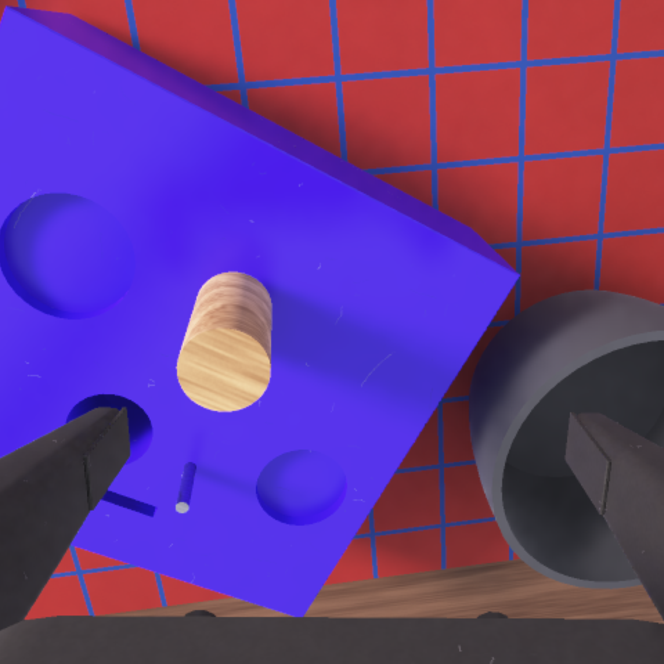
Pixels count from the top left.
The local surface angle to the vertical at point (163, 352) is 90°.
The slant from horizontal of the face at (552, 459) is 0°.
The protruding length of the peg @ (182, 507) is 2.3 cm.
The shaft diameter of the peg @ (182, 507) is 0.4 cm.
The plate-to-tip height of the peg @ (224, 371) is 4.6 cm.
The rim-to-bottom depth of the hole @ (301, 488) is 0.5 cm.
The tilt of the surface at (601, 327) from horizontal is 88°.
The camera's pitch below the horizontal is 67°.
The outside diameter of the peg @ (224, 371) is 2.4 cm.
